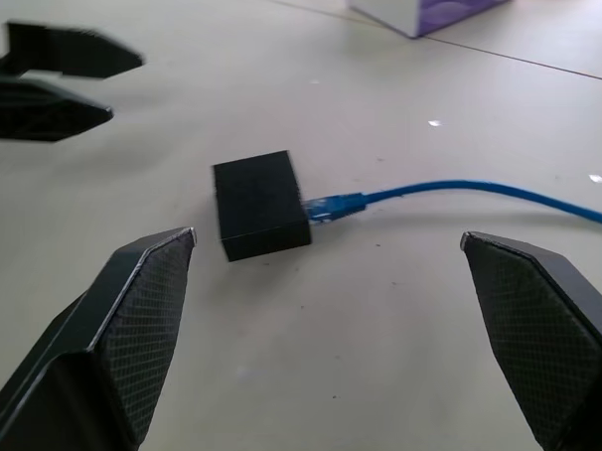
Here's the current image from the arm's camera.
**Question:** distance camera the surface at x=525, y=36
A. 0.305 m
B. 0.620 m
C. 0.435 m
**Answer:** A

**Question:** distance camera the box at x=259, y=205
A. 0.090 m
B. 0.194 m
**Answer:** B

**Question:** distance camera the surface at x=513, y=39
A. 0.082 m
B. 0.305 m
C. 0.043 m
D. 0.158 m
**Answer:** B

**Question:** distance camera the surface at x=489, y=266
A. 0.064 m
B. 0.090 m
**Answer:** B

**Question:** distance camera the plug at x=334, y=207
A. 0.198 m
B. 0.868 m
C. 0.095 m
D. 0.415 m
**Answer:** A

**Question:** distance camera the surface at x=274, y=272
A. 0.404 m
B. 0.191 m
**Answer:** B

